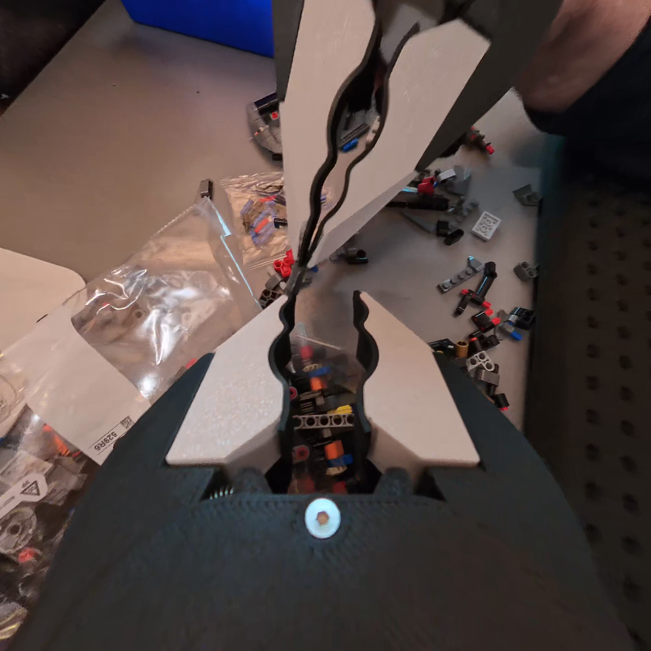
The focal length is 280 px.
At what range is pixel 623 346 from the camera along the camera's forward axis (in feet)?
0.629

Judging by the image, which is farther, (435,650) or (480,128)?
(480,128)

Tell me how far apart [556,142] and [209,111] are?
332mm

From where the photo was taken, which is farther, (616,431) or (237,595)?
(616,431)

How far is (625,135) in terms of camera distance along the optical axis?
203mm

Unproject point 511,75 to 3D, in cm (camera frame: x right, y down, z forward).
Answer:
(6.1, -8.3, 9.2)

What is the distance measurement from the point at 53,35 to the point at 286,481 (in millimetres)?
483

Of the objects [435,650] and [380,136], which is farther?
[380,136]

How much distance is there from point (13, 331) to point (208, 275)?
0.462 feet

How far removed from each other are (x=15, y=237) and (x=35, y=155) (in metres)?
0.086

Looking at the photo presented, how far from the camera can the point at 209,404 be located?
0.246 feet

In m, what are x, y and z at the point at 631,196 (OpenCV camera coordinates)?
(0.255, -0.107, 0.233)

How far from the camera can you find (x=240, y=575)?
0.140 feet

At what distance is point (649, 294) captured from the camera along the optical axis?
0.206 m

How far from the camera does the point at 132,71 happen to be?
0.939ft

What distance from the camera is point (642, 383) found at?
185 millimetres

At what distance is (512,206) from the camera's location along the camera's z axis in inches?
9.92
